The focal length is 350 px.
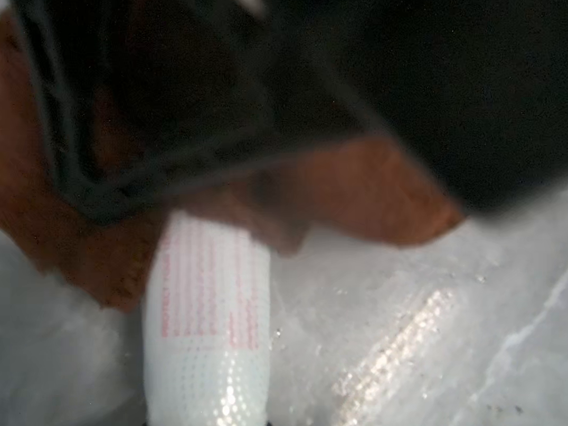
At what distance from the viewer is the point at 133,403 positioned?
9.5 cm

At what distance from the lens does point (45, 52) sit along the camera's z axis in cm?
6.0

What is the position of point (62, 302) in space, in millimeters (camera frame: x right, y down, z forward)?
(-68, 26, 97)

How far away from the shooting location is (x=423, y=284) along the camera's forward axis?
120 millimetres

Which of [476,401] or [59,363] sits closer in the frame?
[59,363]

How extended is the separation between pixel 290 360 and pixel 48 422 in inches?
2.88

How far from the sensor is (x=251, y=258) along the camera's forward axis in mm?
93

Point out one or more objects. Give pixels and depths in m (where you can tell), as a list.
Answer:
- tube (205, 332): 0.081 m
- cloth (30, 200)

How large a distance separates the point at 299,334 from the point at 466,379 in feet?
0.167

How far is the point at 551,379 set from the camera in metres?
0.120

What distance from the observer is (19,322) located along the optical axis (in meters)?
0.094

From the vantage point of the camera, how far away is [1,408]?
0.088 m

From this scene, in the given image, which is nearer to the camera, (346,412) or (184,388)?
(184,388)

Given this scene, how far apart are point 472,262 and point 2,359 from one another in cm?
14.8

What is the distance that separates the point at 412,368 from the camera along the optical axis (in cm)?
11.3

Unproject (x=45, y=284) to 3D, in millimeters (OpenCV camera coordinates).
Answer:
(-74, 21, 97)

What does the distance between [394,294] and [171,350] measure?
0.233 ft

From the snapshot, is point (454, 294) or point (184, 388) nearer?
point (184, 388)
